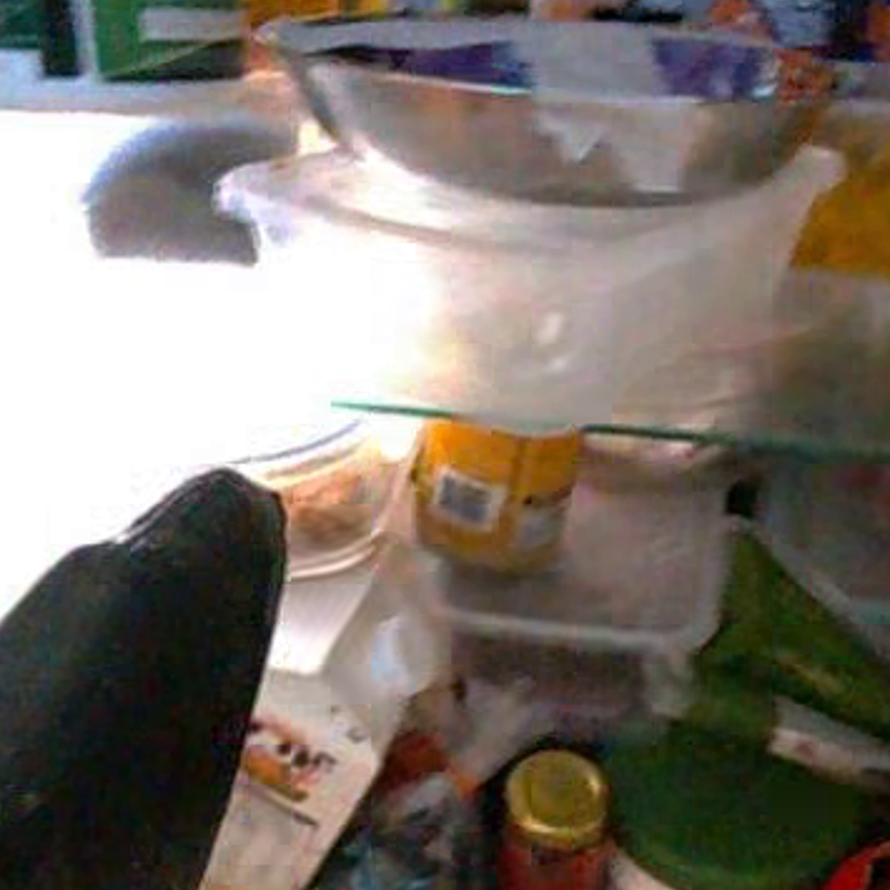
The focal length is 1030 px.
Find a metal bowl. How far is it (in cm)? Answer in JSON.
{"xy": [585, 144], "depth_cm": 22.4}
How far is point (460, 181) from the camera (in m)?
0.23
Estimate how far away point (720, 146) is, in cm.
23.2
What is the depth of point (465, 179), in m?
0.23
